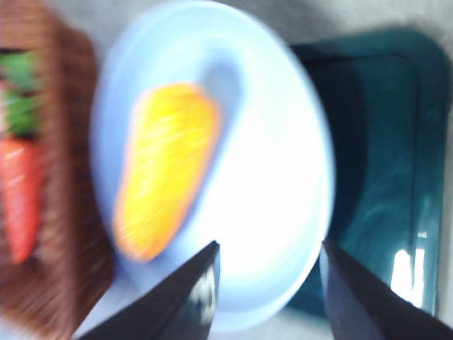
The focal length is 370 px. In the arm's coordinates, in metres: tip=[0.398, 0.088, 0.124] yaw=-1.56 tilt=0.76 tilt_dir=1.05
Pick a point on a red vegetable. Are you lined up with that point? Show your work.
Red vegetable: pixel (21, 173)
Going straight down, the gripper lands at: (378, 218)
Offset right in the image ~ -0.318 m
Offset up in the image ~ 0.011 m
Image right, in the arm's axes = (cos(yaw), sin(yaw)) = (cos(-1.56), sin(-1.56)) = (0.011, -1.000)
Image up, in the arm's axes = (-sin(yaw), cos(yaw)) = (1.000, 0.011)
Move = offset right * image right + offset up * image up = -0.318 * (0.011, -1.000) + 0.011 * (1.000, 0.011) = (0.008, 0.318) m
Goal = tip + move = (0.398, 0.088) + (0.008, 0.318) = (0.406, 0.406) m
Length of the move = sqrt(0.008**2 + 0.318**2) = 0.318 m
Lined up (within 0.02 m)? 0.318 >= 0.02, so no
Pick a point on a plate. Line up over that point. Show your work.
Plate: pixel (264, 203)
Going straight down, the gripper lands at: (378, 218)
Offset right in the image ~ -0.070 m
Offset up in the image ~ 0.002 m
Image right, in the arm's axes = (cos(yaw), sin(yaw)) = (cos(-1.56), sin(-1.56)) = (0.011, -1.000)
Image up, in the arm's axes = (-sin(yaw), cos(yaw)) = (1.000, 0.011)
Move = offset right * image right + offset up * image up = -0.070 * (0.011, -1.000) + 0.002 * (1.000, 0.011) = (0.001, 0.070) m
Goal = tip + move = (0.398, 0.088) + (0.001, 0.070) = (0.399, 0.158) m
Length of the move = sqrt(0.001**2 + 0.070**2) = 0.070 m
Lined up already (within 0.02 m)? 0.070 >= 0.02, so no
